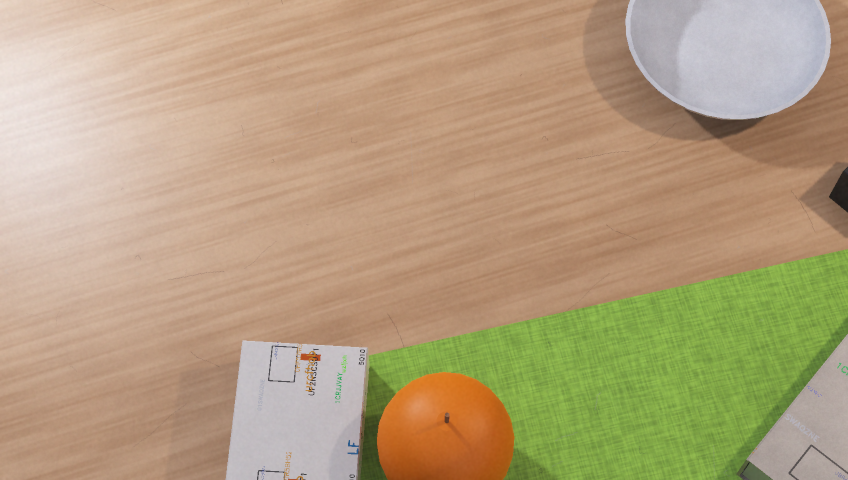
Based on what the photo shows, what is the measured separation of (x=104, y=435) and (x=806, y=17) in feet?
1.68

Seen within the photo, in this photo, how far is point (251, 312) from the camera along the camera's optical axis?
885 mm

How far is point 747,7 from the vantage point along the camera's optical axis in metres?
0.97

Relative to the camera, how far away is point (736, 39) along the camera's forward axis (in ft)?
3.17

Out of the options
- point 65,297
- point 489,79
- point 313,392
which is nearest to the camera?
point 313,392

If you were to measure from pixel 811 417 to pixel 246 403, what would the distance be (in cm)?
31.6

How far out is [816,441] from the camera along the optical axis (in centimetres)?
81.9

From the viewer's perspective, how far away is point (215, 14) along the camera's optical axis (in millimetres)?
976

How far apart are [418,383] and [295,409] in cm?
7.5

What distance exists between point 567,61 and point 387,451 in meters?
0.31

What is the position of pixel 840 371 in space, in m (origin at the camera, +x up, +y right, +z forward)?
(-0.074, 0.236, 0.837)

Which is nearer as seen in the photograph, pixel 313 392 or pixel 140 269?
pixel 313 392

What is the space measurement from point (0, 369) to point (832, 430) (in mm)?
479

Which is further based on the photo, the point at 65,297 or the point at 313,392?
the point at 65,297

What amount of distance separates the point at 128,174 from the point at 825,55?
1.455 ft

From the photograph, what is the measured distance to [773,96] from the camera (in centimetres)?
93.8

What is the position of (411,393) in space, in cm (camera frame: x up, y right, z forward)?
(-8.3, -0.7, 79.6)

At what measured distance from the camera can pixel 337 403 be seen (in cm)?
82.7

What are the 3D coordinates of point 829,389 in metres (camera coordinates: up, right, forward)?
(-0.084, 0.228, 0.832)

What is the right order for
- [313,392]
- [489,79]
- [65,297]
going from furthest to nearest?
[489,79], [65,297], [313,392]

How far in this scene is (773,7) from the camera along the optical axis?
968 millimetres

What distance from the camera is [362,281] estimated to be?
2.932 feet
